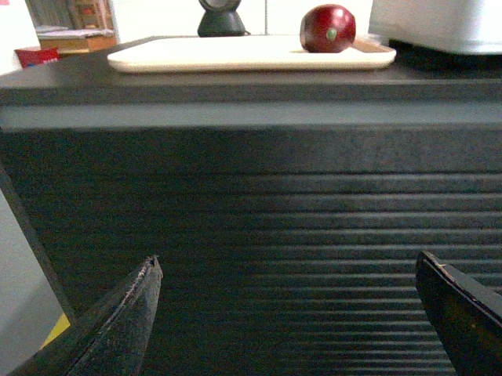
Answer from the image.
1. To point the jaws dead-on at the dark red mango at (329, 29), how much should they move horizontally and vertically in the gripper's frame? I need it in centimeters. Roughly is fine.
It's 7 cm to the right and 5 cm up.
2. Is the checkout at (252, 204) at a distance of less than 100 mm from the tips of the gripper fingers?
no
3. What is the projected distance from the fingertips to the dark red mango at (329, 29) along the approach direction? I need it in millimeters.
302 mm along the approach axis.
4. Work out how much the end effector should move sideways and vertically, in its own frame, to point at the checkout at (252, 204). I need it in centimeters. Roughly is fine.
In the gripper's frame, pointing the fingers straight at the checkout at (252, 204) calls for a shift of 1 cm to the left and 10 cm down.
